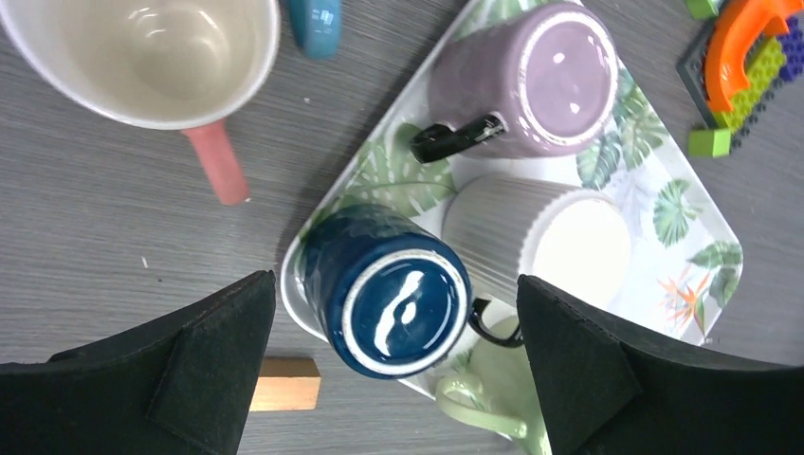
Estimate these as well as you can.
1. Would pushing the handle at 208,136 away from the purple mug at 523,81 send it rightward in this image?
no
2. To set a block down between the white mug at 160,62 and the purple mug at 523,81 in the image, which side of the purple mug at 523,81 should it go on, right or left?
left
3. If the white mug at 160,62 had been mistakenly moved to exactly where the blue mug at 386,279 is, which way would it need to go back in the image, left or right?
left
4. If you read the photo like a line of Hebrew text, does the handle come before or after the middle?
after
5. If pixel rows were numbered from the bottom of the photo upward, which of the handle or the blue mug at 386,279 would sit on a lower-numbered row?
the blue mug
